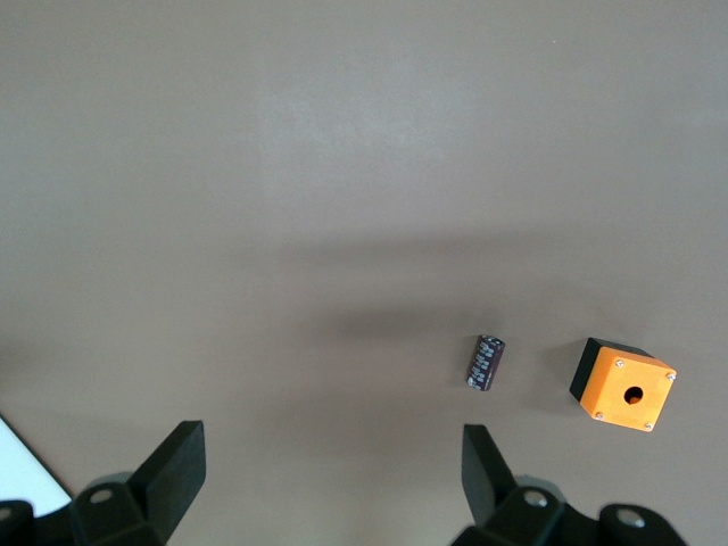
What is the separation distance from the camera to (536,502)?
103mm

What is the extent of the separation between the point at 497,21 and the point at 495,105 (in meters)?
0.085

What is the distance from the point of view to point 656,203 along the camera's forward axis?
1.640 feet

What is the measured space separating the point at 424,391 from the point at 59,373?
0.475 metres

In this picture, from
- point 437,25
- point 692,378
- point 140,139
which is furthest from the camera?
point 692,378

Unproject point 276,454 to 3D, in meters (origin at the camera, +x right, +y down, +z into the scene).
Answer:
(-0.120, 0.240, 0.585)

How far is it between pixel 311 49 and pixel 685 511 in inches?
29.59

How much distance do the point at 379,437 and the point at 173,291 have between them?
1.050 ft

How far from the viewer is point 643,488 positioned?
1.903 ft

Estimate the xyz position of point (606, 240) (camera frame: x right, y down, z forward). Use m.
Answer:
(0.280, -0.040, 0.510)

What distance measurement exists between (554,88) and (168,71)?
424 millimetres

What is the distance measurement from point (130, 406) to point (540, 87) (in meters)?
0.636

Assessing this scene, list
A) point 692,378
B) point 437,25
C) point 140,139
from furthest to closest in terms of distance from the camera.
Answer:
point 692,378
point 140,139
point 437,25

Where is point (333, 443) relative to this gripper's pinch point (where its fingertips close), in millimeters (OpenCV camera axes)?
(-33, 162, 414)

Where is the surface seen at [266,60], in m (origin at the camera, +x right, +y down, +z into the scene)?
(-0.109, -0.234, 0.478)

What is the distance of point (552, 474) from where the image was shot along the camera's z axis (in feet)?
1.901

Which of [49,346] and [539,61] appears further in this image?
[49,346]

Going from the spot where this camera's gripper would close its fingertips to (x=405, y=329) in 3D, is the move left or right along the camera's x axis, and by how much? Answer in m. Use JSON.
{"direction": "right", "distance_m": 0.058}

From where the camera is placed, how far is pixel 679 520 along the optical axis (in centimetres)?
58.9

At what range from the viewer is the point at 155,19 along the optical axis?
0.472 metres

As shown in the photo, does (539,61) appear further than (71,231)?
No

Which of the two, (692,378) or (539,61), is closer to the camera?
(539,61)

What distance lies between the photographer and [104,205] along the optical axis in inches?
20.38

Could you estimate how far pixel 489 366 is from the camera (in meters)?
0.516

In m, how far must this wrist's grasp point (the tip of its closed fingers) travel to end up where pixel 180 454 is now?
0.057

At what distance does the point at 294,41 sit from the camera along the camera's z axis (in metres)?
0.473

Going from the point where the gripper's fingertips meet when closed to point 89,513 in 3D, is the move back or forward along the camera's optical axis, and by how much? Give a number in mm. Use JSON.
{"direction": "back", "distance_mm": 63}
